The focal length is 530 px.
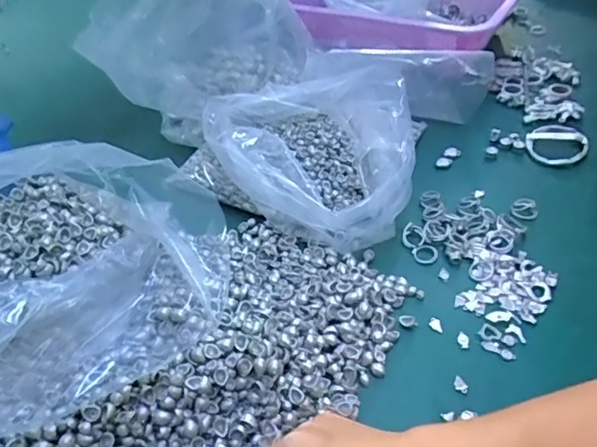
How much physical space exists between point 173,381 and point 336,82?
33.6 centimetres

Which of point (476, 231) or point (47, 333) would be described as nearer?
point (47, 333)

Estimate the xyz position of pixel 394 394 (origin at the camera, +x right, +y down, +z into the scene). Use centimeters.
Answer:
(6.9, 12.3, 37.9)

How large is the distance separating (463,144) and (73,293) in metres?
0.402

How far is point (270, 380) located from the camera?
1.238ft

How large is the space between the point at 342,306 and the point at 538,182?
0.802ft

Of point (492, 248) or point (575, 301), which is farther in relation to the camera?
point (492, 248)

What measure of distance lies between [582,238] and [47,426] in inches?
17.39

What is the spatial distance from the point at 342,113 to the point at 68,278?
0.311 meters

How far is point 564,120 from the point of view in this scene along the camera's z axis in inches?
21.75

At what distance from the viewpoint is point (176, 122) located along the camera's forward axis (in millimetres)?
633

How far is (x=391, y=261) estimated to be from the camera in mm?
466

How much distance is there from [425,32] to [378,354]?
1.242ft

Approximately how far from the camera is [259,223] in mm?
512

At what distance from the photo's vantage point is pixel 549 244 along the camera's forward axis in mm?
459

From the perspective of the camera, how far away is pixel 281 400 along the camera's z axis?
37.1 centimetres

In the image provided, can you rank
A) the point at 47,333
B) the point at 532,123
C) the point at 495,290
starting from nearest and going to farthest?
the point at 47,333 < the point at 495,290 < the point at 532,123

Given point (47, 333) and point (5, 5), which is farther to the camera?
point (5, 5)

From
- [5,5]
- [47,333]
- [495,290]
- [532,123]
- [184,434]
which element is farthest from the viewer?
[5,5]

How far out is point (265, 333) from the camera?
399mm

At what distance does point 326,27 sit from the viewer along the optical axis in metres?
0.672

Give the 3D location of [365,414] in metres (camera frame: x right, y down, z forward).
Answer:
(0.047, 0.134, 0.371)

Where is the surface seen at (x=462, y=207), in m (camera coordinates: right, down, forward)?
(0.154, -0.015, 0.495)
